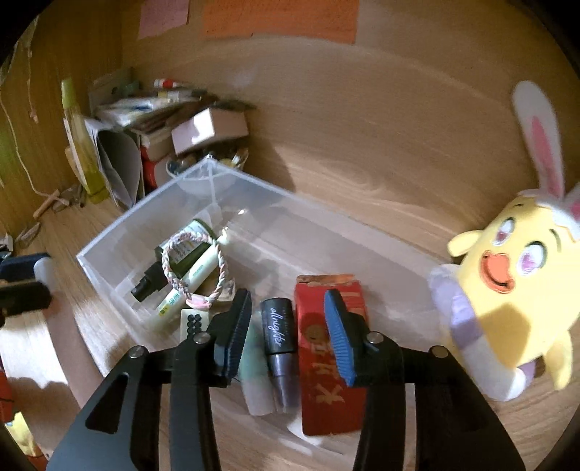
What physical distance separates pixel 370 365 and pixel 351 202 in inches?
9.33

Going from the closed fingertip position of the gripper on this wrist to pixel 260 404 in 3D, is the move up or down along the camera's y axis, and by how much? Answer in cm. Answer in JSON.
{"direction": "down", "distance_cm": 8.1}

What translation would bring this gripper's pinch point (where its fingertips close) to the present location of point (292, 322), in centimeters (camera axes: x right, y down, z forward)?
(0.4, 2.5, 3.0)

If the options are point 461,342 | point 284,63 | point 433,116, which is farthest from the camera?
point 284,63

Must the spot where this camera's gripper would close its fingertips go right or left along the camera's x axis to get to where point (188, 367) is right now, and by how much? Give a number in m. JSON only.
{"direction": "left", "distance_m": 0.033}

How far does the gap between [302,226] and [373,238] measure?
65 millimetres

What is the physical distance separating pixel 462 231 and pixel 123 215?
0.36 meters

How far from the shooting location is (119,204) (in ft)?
0.86

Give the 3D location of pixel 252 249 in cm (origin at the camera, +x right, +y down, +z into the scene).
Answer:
(-3.5, 0.9, 23.9)

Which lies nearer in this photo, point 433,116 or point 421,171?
point 433,116

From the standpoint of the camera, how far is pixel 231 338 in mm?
77

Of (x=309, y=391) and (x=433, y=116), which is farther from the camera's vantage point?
(x=433, y=116)

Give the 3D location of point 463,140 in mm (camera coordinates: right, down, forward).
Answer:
(179, -101, 155)

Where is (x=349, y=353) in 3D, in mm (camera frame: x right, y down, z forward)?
(23, 41, 72)

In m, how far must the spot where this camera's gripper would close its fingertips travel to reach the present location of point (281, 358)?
0.05

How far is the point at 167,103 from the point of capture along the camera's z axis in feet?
0.64

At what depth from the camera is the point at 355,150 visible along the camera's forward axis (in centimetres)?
23.0

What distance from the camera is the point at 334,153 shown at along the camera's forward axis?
0.25 m

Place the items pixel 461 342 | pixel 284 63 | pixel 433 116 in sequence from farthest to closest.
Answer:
pixel 284 63
pixel 433 116
pixel 461 342

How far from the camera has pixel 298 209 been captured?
18.9 cm

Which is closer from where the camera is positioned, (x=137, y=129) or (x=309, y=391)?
(x=309, y=391)

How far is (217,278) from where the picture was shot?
18.8cm

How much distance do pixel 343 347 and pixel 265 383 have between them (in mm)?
90

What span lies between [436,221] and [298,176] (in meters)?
0.19

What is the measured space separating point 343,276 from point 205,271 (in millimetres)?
119

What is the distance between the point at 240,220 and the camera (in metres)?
0.25

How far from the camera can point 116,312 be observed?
10.3 cm
